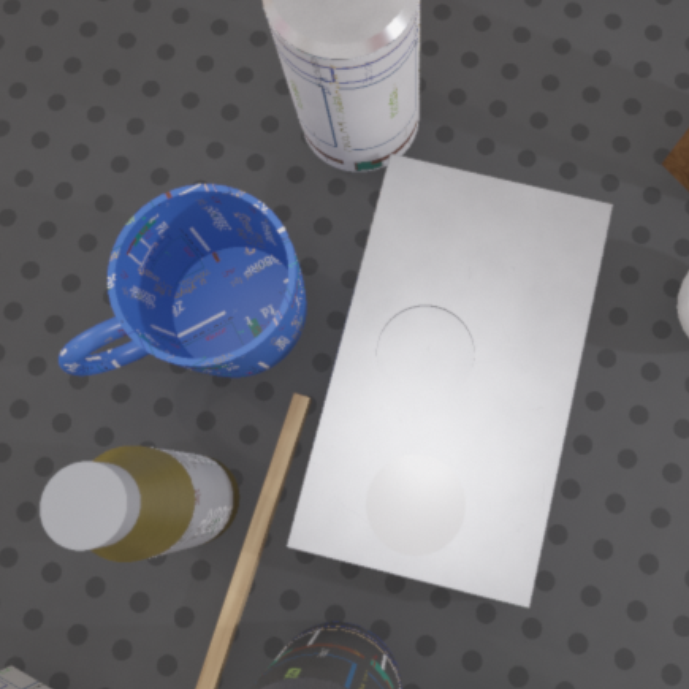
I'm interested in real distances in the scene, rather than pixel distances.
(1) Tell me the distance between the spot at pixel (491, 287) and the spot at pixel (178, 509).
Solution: About 0.18 metres
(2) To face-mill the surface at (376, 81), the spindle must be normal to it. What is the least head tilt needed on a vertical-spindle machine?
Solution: About 90 degrees
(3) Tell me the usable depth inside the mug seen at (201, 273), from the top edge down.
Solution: About 0.07 metres
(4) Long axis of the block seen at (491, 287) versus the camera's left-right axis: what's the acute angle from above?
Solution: About 75 degrees
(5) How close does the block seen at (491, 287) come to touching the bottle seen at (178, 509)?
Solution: About 0.03 metres
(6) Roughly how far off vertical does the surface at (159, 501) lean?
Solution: About 20 degrees
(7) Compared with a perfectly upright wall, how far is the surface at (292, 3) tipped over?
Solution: About 90 degrees
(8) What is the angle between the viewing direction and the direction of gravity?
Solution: About 12 degrees
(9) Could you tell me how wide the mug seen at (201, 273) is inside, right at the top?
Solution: About 0.08 metres
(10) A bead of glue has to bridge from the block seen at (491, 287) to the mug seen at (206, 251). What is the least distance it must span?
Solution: About 0.02 metres
